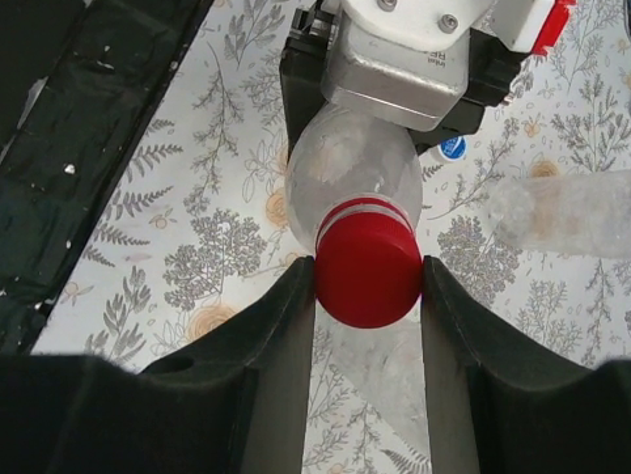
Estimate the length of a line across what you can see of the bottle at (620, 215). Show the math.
Physical span: about 5.9 cm
Opposite edges: (619, 258), (623, 172)
Apparent span = sqrt((623 - 619)^2 + (258 - 172)^2) = 86 px
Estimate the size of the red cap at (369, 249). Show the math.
Physical span: about 3.9 cm
Opposite edges: (369, 198), (369, 328)
Apparent span = 328 - 198 = 130 px
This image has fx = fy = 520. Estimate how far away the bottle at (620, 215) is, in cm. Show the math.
Depth = focal length * physical span / apparent span = 520 * 5.9 / 86 = 35.7 cm
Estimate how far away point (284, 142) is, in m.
0.41
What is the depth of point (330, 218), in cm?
16.0
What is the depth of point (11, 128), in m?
0.34
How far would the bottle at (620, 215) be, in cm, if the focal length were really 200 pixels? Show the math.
Depth = focal length * physical span / apparent span = 200 * 5.9 / 86 = 13.7 cm
